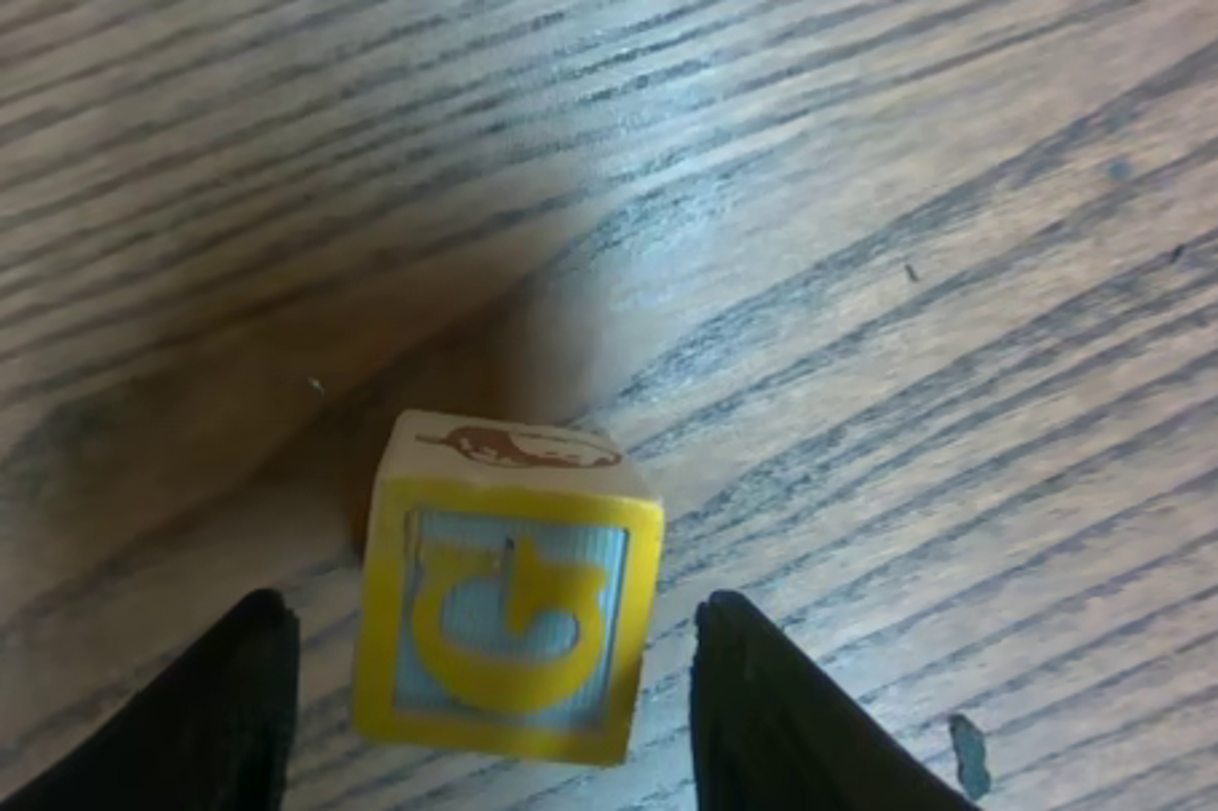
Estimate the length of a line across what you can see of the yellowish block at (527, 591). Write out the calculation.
True size ≈ 2.9 cm
Edge pixels: (366, 571), (648, 606)
Size in pixels = √((648 − 366)² + (606 − 571)²) = 284 px
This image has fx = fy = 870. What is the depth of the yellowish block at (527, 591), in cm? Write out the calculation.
Distance from the camera = focal length × true size / size in pixels = 870 × 2.9 / 284 = 8.9 cm
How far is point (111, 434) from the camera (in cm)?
11.7
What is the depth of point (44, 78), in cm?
11.2
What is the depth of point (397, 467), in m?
0.090
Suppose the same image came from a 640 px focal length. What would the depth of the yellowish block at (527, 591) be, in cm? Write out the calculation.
Distance from the camera = focal length × true size / size in pixels = 640 × 2.9 / 284 = 6.5 cm
